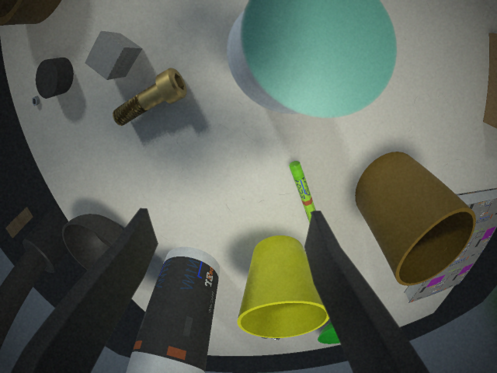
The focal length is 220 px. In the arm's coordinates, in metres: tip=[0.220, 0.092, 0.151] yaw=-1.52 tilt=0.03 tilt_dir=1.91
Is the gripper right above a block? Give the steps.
Block: at (112, 55)
Going straight down, the gripper lands at: (241, 153)
Gap right in the image ≈ -0.089 m
Gap up in the image ≈ 0.088 m
Image right, in the arm's axes = (cos(yaw), sin(yaw)) = (cos(-1.52), sin(-1.52)) = (0.051, -0.999)
Image up, in the arm's axes = (-sin(yaw), cos(yaw)) = (0.999, 0.051)
Move = gap right × image right + gap up × image up = -0.089 × (0.051, -0.999) + 0.088 × (0.999, 0.051) = (0.083, 0.093) m
Goal = tip + move = (0.220, 0.092) + (0.083, 0.093) = (0.303, 0.185) m
Distance to move = √(0.083² + 0.093²) = 0.125 m
Lined up (within 0.02 m)? 0.125 ≥ 0.02, so no
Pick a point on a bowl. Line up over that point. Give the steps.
Bowl: at (88, 240)
Going straight down, the gripper lands at: (241, 153)
Gap right in the image ≈ -0.201 m
Gap up in the image ≈ -0.111 m
Image right, in the arm's axes = (cos(yaw), sin(yaw)) = (cos(-1.52), sin(-1.52)) = (0.051, -0.999)
Image up, in the arm's axes = (-sin(yaw), cos(yaw)) = (0.999, 0.051)
Move = gap right × image right + gap up × image up = -0.201 × (0.051, -0.999) + (-0.111) × (0.999, 0.051) = (-0.121, 0.195) m
Goal = tip + move = (0.220, 0.092) + (-0.121, 0.195) = (0.099, 0.287) m
Distance to move = √((-0.121)² + 0.195²) = 0.229 m
Already lined up (within 0.02 m)? 0.229 ≥ 0.02, so no
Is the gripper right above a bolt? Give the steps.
Bolt: at (152, 96)
Going straight down, the gripper lands at: (241, 153)
Gap right in the image ≈ -0.062 m
Gap up in the image ≈ 0.052 m
Image right, in the arm's axes = (cos(yaw), sin(yaw)) = (cos(-1.52), sin(-1.52)) = (0.051, -0.999)
Image up, in the arm's axes = (-sin(yaw), cos(yaw)) = (0.999, 0.051)
Move = gap right × image right + gap up × image up = -0.062 × (0.051, -0.999) + 0.052 × (0.999, 0.051) = (0.049, 0.065) m
Goal = tip + move = (0.220, 0.092) + (0.049, 0.065) = (0.269, 0.157) m
Distance to move = √(0.049² + 0.065²) = 0.081 m
Lined up (within 0.02 m)? 0.081 ≥ 0.02, so no
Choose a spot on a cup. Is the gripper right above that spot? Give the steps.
Cup: at (280, 284)
Going straight down, the gripper lands at: (241, 153)
Gap right in the image ≈ 0.034 m
Gap up in the image ≈ -0.080 m
Image right, in the arm's axes = (cos(yaw), sin(yaw)) = (cos(-1.52), sin(-1.52)) = (0.051, -0.999)
Image up, in the arm's axes = (-sin(yaw), cos(yaw)) = (0.999, 0.051)
Move = gap right × image right + gap up × image up = 0.034 × (0.051, -0.999) + (-0.080) × (0.999, 0.051) = (-0.078, -0.038) m
Goal = tip + move = (0.220, 0.092) + (-0.078, -0.038) = (0.142, 0.054) m
Distance to move = √((-0.078)² + (-0.038)²) = 0.087 m
Lined up (within 0.02 m)? 0.087 ≥ 0.02, so no
